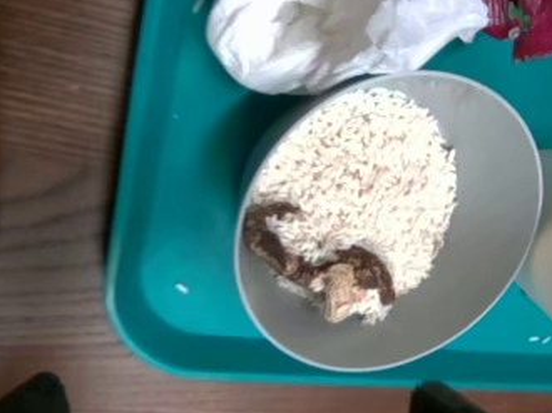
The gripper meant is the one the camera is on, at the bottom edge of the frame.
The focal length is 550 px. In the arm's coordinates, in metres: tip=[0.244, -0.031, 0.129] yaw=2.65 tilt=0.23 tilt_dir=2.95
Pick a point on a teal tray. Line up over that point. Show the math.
Teal tray: pixel (199, 117)
Spot straight below the gripper: (164, 169)
Offset right in the picture ≈ 0.014 m
Offset up in the picture ≈ 0.020 m
Picture right, in the arm's axes = (cos(yaw), sin(yaw)) = (cos(2.65), sin(2.65)) = (-0.882, 0.472)
Picture up, in the arm's axes = (-sin(yaw), cos(yaw)) = (-0.472, -0.882)
Move = offset right · picture right + offset up · picture up = 0.014 · (-0.882, 0.472) + 0.020 · (-0.472, -0.882) = (-0.022, -0.011) m
New position = tip + move = (0.244, -0.031) + (-0.022, -0.011) = (0.222, -0.042) m
Distance to move = √((-0.022)² + (-0.011)²) = 0.025 m
Already lined up (within 0.02 m)? 0.025 ≥ 0.02, so no
